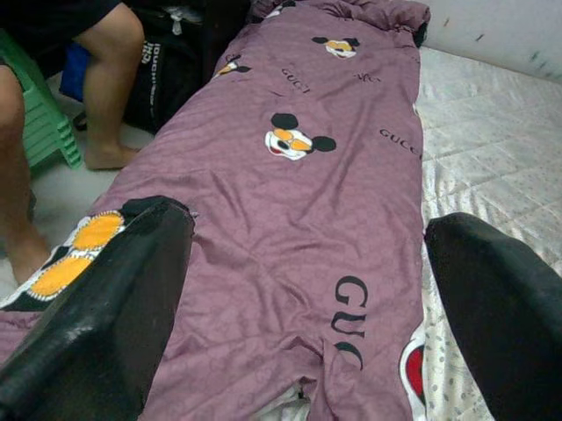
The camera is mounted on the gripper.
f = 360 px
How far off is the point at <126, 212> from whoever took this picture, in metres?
0.511

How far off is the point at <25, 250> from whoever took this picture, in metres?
0.861

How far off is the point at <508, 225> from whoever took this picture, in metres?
0.659

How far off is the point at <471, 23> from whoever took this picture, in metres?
1.188

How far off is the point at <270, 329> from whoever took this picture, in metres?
0.417

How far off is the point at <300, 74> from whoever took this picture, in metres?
0.884

